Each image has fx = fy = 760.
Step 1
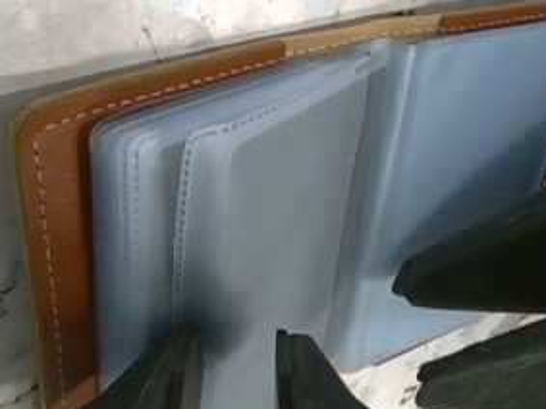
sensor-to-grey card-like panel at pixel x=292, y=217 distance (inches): 6.2
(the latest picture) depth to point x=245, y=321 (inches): 6.3
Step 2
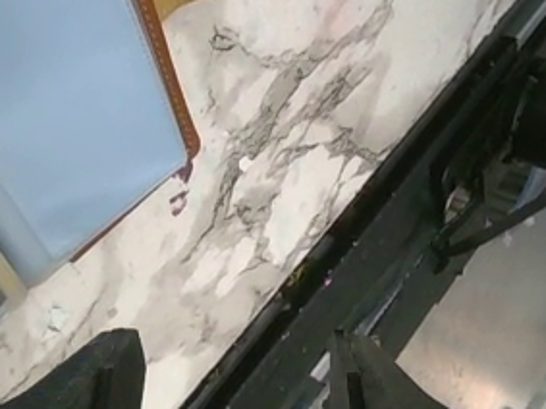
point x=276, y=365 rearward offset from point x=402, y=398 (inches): 10.3
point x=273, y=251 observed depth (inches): 12.8
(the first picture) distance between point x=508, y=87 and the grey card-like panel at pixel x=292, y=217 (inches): 2.9
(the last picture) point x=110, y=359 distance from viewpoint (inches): 4.8
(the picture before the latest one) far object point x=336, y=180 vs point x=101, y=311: point x=336, y=180
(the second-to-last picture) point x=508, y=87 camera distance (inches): 7.6
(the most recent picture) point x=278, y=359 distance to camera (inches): 14.3
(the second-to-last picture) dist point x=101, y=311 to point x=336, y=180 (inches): 2.3
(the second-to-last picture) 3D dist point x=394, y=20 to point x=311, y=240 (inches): 2.0
